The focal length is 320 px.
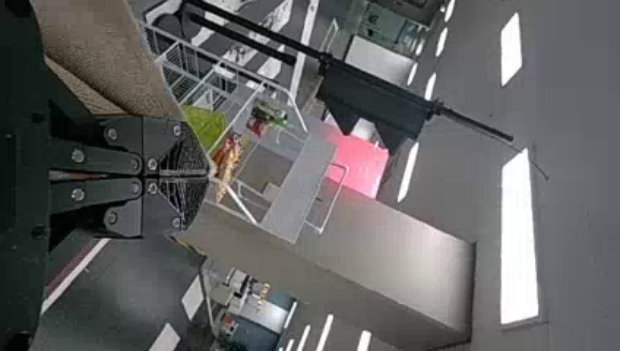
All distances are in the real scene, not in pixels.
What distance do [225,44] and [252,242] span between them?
203.6 centimetres

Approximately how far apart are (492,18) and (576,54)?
310.8cm

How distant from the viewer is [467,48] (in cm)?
547.6

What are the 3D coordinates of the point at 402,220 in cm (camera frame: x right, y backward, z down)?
(65.3, -235.6, 34.1)

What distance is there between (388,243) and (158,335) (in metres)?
5.067

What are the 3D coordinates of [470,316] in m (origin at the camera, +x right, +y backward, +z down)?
(1.000, -2.029, 0.918)

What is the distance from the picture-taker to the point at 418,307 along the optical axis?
199.1cm

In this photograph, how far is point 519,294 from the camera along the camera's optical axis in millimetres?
1670

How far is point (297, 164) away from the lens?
6.109 ft

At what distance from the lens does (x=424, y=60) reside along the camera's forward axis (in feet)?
31.453

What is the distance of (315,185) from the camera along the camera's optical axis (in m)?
1.813

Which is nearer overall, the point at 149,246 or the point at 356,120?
the point at 356,120

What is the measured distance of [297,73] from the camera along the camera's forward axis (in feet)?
21.221

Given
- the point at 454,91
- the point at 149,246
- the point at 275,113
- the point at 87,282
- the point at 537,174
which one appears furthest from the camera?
the point at 454,91

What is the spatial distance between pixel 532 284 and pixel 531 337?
25.2cm

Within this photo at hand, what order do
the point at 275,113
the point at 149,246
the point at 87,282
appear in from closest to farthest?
1. the point at 275,113
2. the point at 87,282
3. the point at 149,246

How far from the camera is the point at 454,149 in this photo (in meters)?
3.851

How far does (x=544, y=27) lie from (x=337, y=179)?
2539 mm

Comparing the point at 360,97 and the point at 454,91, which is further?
the point at 454,91

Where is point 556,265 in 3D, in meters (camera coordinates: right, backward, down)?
(1.221, -1.590, 0.462)

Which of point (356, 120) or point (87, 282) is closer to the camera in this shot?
point (356, 120)

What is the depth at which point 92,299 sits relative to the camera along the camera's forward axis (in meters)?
2.894

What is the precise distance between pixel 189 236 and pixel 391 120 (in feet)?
5.708
